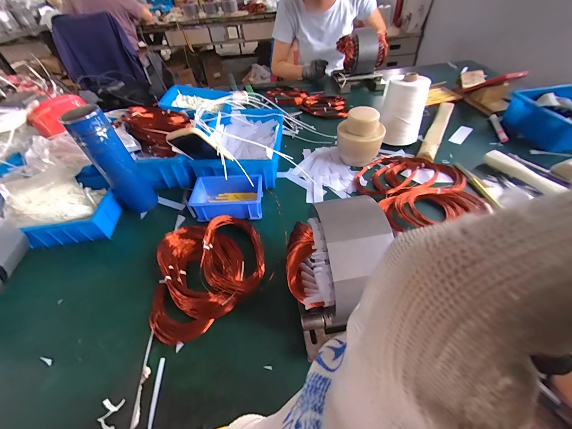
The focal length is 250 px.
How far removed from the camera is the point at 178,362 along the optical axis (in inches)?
13.93

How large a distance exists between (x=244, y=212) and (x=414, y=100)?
1.699 feet

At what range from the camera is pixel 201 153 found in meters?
0.594

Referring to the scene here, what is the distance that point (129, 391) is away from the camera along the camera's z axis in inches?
12.78

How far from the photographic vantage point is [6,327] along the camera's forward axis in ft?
1.321

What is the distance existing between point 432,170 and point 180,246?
0.601 meters

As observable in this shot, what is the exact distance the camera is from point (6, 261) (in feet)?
1.423

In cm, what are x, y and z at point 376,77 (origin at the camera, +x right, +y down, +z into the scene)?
(37.6, -56.8, 102.7)

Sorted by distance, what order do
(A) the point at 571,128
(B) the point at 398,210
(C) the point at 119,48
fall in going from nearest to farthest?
(B) the point at 398,210
(A) the point at 571,128
(C) the point at 119,48

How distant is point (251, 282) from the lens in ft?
1.462

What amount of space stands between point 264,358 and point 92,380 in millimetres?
233

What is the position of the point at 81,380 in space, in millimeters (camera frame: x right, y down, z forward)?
(-278, 226, 337)

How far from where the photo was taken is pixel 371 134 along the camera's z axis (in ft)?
1.924

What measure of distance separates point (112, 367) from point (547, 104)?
1117 millimetres

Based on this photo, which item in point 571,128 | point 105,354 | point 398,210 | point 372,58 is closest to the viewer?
point 105,354

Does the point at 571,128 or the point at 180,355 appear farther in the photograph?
the point at 571,128

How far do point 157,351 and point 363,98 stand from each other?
3.916 ft

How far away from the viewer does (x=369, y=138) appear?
0.589 metres

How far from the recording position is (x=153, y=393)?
330mm

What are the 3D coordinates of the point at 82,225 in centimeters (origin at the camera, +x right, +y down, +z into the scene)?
(-38.7, 2.1, 47.1)

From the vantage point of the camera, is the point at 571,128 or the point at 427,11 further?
the point at 427,11

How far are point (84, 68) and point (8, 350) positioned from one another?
2.600 metres

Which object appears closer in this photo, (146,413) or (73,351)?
(146,413)
